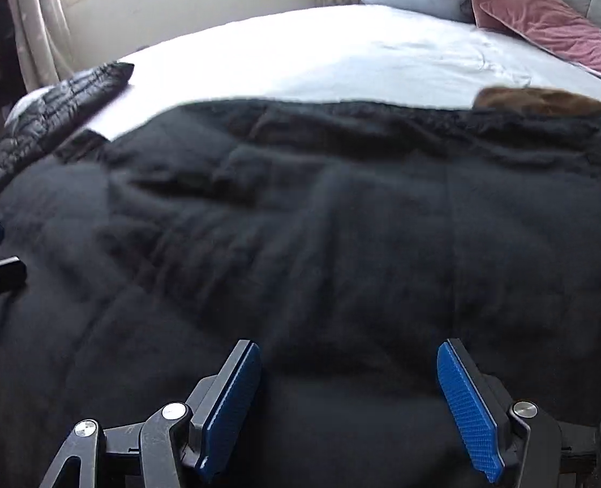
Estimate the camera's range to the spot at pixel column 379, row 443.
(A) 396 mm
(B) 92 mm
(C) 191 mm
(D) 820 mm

B

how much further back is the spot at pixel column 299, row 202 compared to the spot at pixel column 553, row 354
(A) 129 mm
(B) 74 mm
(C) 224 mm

B

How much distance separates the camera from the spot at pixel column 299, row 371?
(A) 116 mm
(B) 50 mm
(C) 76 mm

A

